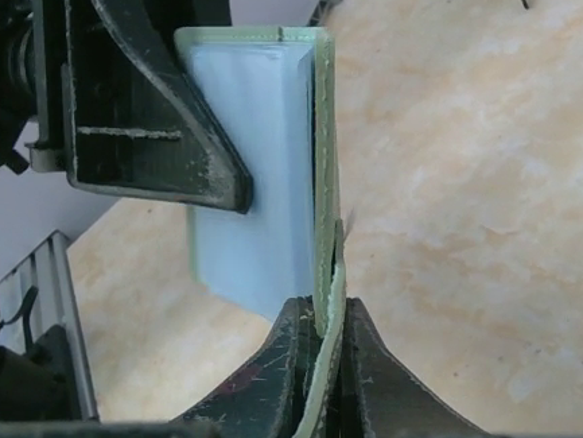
**Question:** Compute the norm of the vector from the surface at (72, 74) to the surface at (568, 289). I need it in cm. Roughly is fine.
**Answer:** Best guess: 26 centimeters.

**Question:** In terms of depth, which comes first from the camera: the surface at (566, 131) or the surface at (72, 74)?
**Answer:** It's the surface at (72, 74).

**Question:** Which has the larger depth value, the surface at (568, 289) or the surface at (391, 99)?
**Answer:** The surface at (391, 99) sits farther back.

**Question:** Which lies at the greater depth: the surface at (194, 289) or the surface at (551, 162)?
**Answer:** The surface at (194, 289) sits farther back.

**Question:** Tell me if the surface at (12, 85) is beyond 17 centimeters from the camera.
**Answer:** yes

**Question:** How much distance lies between the surface at (566, 131) and the surface at (551, 162), point to point (cm)? Roughly is fine.
**Answer:** Around 3 centimeters, point to point.

